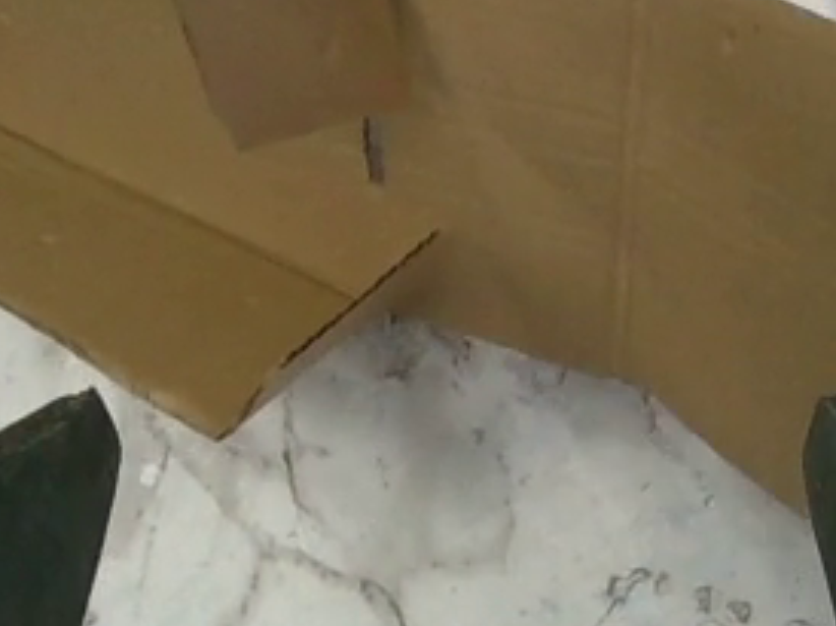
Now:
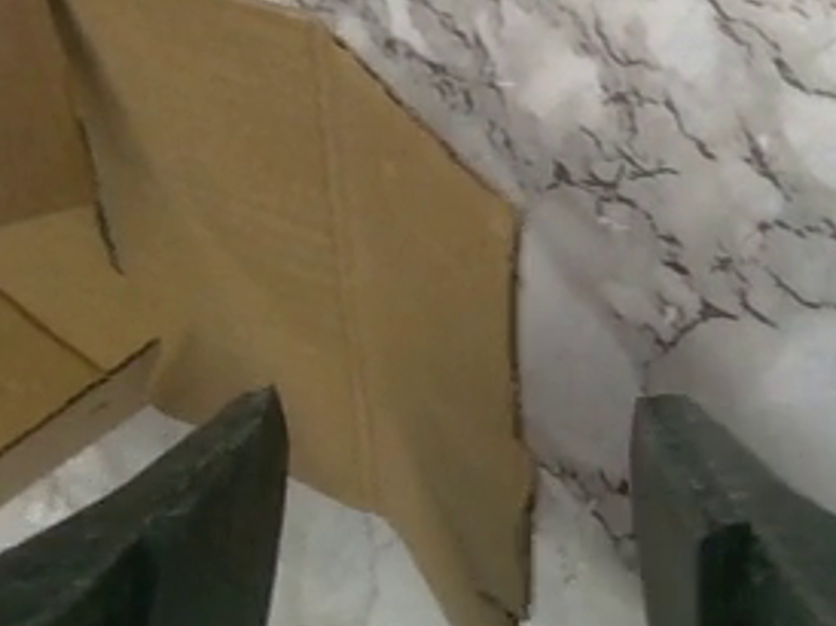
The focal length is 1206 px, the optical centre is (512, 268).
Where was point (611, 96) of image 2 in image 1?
hidden
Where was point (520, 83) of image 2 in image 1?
hidden
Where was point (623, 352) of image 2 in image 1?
hidden
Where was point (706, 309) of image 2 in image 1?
hidden
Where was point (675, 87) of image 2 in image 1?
hidden
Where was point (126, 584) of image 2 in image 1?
on the gripper
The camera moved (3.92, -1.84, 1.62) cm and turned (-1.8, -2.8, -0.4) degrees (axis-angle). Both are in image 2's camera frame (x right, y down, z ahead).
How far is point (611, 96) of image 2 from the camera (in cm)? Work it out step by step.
Match in image 1: hidden, so can't triangulate
Estimated depth ≈ 23.2 cm
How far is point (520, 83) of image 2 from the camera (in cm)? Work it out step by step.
Match in image 1: hidden, so can't triangulate
Estimated depth ≈ 24.3 cm
